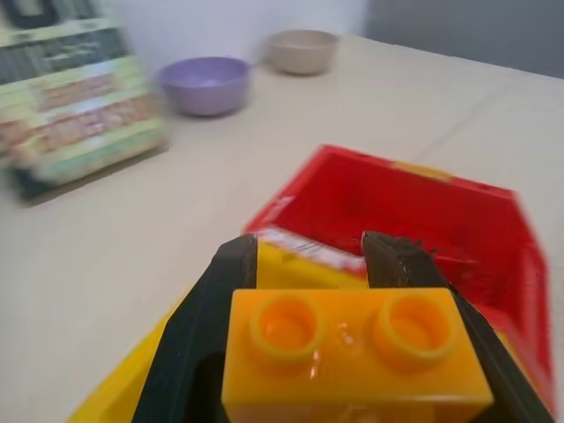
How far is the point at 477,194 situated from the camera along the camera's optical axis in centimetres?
23.3

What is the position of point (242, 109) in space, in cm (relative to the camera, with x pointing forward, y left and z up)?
(52.0, 5.9, 15.5)

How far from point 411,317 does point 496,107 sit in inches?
23.15

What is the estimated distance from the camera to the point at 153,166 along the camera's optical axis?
0.407m

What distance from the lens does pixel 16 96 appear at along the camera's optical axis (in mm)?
330

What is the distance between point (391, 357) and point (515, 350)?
0.143 m

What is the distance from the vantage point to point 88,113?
370mm

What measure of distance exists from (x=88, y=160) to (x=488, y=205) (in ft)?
1.250

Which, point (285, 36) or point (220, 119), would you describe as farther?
point (285, 36)

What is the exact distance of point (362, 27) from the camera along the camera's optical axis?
933mm

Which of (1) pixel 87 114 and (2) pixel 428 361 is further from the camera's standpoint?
(1) pixel 87 114

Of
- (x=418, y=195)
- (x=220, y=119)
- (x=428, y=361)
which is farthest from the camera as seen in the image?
(x=220, y=119)

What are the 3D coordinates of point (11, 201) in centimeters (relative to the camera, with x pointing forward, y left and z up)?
(35.9, 28.4, 1.2)

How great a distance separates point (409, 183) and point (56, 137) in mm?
345

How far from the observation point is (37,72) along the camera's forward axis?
0.338 metres

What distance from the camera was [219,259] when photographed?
8.1 centimetres

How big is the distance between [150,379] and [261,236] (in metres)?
0.135

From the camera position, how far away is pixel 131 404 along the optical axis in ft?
0.444

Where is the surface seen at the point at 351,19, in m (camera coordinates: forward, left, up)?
(0.910, -0.183, 0.511)

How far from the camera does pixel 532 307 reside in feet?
0.580

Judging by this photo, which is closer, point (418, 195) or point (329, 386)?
point (329, 386)

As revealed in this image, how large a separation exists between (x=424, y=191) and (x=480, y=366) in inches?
7.99

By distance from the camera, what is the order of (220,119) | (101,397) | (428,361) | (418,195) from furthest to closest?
(220,119) → (418,195) → (101,397) → (428,361)
